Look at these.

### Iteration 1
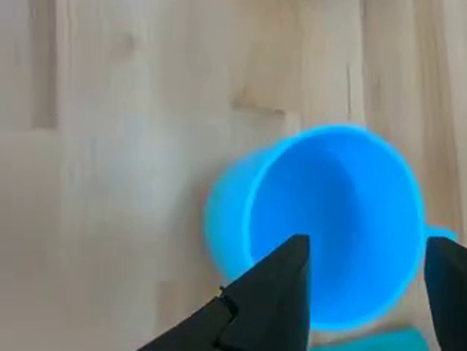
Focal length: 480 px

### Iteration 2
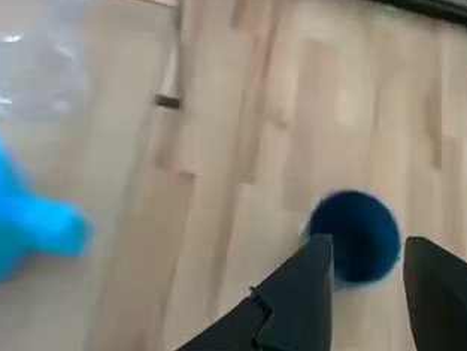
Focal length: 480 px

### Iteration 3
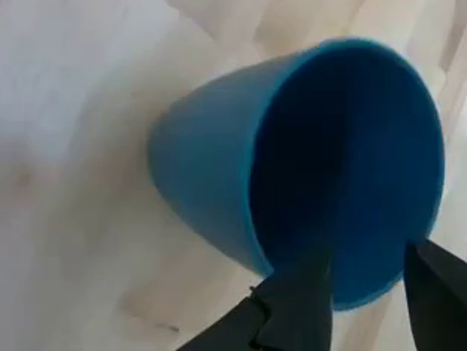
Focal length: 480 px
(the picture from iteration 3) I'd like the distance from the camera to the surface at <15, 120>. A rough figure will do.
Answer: 186 millimeters.
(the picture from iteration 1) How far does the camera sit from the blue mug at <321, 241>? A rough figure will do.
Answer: 265 millimeters.
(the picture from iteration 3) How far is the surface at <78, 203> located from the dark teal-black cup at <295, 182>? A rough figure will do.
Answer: 83 millimeters.
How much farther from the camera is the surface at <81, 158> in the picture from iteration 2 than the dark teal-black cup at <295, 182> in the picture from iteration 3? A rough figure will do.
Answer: 126 millimeters.
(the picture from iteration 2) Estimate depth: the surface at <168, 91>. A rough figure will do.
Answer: 518 millimeters.
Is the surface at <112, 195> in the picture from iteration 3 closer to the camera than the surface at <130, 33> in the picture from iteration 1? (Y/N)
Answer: Y.
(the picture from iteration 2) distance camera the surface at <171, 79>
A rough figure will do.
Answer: 524 millimeters.
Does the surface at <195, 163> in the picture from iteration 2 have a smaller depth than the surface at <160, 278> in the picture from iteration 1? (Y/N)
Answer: N.
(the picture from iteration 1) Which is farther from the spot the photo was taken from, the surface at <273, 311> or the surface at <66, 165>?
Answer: The surface at <66, 165>.
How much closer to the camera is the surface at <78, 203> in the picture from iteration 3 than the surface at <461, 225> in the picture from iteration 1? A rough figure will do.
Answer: 123 millimeters.
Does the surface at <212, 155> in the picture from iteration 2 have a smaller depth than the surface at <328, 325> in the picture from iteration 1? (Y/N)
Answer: N.
